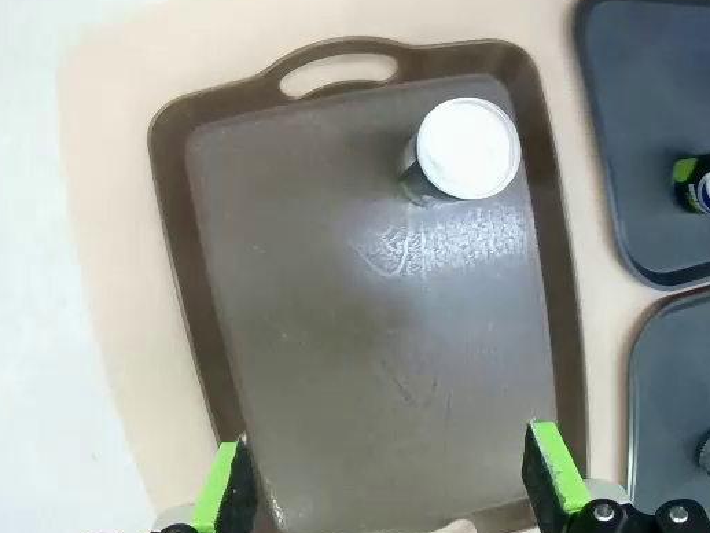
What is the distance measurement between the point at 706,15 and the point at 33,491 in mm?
801

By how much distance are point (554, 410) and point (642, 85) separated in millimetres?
283

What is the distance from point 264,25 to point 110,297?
24.4 cm

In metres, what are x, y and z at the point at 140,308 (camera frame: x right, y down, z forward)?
(-0.169, 0.031, 0.367)

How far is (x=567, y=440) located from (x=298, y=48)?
36.8 centimetres

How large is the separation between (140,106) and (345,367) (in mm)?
258

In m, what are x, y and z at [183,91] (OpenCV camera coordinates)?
(-0.131, -0.135, 0.351)

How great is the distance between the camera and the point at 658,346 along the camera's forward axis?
1.228 ft

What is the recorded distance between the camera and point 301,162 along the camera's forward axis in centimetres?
35.5

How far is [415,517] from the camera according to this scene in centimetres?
38.3

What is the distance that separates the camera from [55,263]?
0.363 meters

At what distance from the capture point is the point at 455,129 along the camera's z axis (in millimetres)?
239

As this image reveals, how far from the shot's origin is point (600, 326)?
372 mm

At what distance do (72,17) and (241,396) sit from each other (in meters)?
0.354

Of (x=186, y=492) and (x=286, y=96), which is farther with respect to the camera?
(x=186, y=492)

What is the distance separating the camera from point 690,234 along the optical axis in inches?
14.37

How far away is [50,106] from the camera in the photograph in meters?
0.350

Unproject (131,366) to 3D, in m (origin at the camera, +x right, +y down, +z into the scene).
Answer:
(-0.183, 0.079, 0.372)

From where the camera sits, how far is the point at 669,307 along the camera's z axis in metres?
0.370
